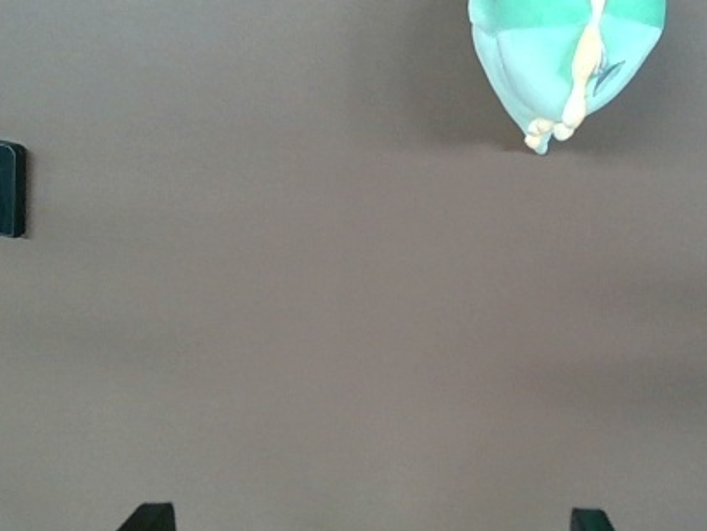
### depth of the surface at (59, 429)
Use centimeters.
About 70.4 cm

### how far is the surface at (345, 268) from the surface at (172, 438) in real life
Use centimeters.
About 25.3 cm

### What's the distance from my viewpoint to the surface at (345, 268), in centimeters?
About 61.8 cm

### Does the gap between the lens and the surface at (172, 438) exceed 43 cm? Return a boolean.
True

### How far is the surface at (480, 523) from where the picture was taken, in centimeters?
About 66.5 cm

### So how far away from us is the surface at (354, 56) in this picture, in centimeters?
About 57.1 cm

